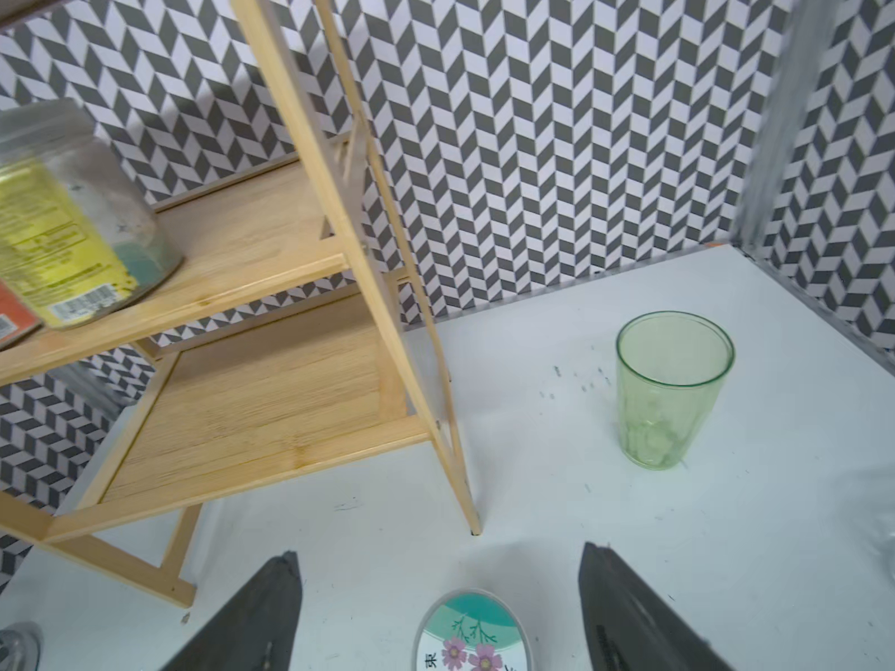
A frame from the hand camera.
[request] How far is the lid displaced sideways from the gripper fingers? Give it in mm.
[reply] 35 millimeters to the right
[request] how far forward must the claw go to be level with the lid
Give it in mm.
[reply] Approx. 85 millimeters
